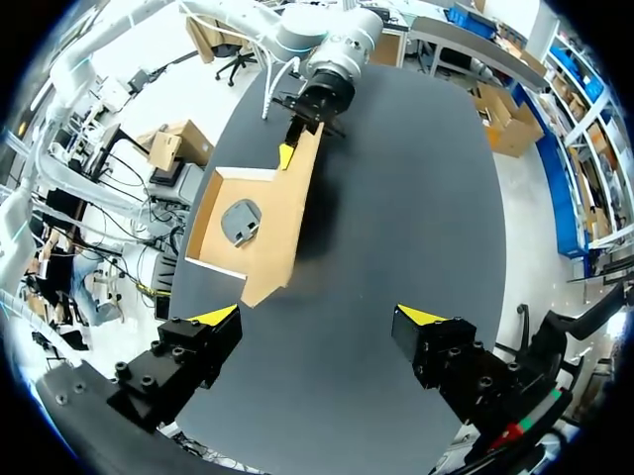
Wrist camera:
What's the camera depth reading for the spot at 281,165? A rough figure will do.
305mm
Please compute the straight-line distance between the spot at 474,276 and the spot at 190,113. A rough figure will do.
2512mm
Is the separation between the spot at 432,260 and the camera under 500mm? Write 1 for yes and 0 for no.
1
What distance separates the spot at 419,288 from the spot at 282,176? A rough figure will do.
290mm
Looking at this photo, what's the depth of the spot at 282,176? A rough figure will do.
305mm
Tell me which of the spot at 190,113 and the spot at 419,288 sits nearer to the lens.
the spot at 419,288
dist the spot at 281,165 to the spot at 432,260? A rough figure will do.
300mm
